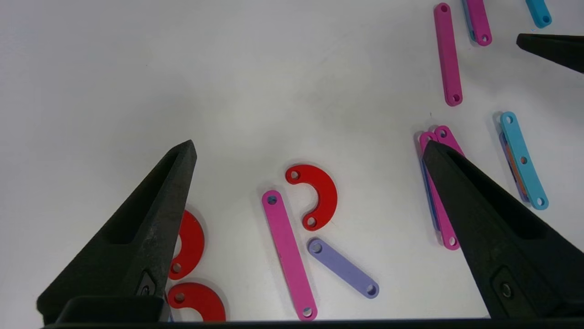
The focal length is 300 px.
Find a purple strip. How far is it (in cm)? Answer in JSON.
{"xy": [341, 267], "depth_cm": 29.7}
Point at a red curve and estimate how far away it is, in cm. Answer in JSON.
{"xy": [319, 193], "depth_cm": 30.3}
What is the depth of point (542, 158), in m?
0.355
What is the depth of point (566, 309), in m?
0.065
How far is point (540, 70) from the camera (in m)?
0.372
